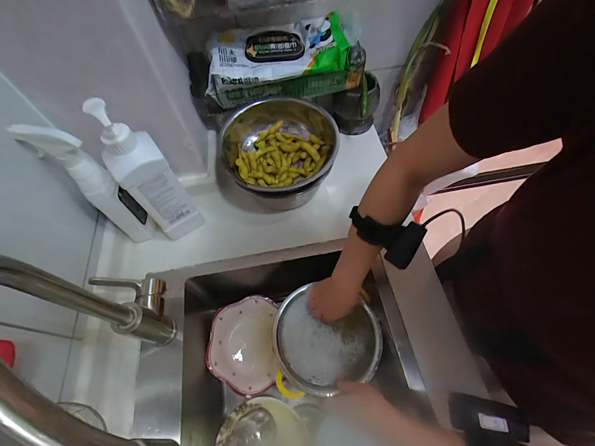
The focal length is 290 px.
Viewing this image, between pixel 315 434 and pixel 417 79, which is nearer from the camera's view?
pixel 315 434

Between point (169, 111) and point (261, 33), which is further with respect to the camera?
point (261, 33)

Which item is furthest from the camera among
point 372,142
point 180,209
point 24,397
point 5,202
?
point 372,142

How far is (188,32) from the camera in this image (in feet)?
1.67

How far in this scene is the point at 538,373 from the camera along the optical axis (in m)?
0.35

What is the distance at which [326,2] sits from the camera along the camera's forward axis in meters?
0.47

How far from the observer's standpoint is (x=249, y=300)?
0.67 meters

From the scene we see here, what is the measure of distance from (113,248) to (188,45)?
41.2 cm

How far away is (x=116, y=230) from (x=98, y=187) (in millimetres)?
133

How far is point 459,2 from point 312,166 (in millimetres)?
398

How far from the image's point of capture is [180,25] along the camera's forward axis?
0.48 m

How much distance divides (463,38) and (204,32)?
0.50 metres

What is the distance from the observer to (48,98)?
419mm

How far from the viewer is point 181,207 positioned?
53.6cm

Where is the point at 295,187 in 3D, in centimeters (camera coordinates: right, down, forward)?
(-0.3, -6.0, 48.5)

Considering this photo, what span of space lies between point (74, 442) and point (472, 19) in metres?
0.78

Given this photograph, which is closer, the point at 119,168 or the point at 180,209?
the point at 119,168

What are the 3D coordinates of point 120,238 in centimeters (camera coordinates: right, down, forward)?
(-34.5, 3.1, 56.5)

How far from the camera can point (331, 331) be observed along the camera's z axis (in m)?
0.56

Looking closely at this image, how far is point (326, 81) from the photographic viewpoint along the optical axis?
0.57 m

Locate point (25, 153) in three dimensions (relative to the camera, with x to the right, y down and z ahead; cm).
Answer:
(-38.3, -9.8, 40.8)

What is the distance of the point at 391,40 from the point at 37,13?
2.061ft

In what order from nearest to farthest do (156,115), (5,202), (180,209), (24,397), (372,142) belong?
(24,397) → (5,202) → (156,115) → (180,209) → (372,142)
